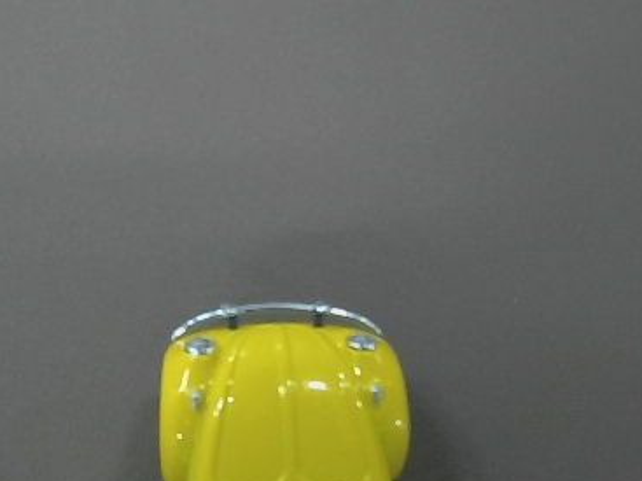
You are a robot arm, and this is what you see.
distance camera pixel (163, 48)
20.3 centimeters
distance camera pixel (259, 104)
20.3 centimeters
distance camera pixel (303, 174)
20.0 centimeters
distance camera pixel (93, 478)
17.2 centimeters
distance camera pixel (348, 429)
13.6 centimeters
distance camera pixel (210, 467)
13.1 centimeters
